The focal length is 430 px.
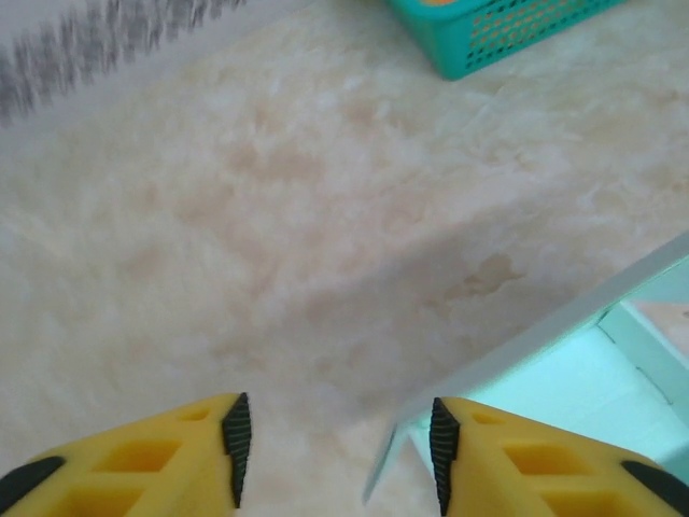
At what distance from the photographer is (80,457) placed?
0.063 meters

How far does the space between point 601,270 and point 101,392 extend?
42.1 centimetres

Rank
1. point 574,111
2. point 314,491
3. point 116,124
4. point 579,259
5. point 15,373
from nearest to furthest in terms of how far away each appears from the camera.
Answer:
point 314,491, point 579,259, point 574,111, point 15,373, point 116,124

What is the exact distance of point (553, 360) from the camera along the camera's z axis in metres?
0.289

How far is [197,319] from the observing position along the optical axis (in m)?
0.378

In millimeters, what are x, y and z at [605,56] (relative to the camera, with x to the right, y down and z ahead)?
(246, -188, 383)

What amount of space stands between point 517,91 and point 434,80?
0.265ft

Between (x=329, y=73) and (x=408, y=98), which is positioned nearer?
(x=408, y=98)

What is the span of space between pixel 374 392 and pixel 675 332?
0.207m

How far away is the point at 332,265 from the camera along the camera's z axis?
0.366 meters

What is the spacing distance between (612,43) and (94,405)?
57.2cm

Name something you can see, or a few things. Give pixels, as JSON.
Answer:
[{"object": "box", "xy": [560, 334]}]

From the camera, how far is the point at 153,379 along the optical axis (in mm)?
364

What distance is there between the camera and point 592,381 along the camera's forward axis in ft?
0.908

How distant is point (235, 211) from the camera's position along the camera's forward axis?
419 mm

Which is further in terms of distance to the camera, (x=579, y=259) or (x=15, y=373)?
(x=15, y=373)

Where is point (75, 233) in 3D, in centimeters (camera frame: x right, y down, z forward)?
(-29.0, -3.2, 46.6)

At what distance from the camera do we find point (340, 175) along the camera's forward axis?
1.328ft
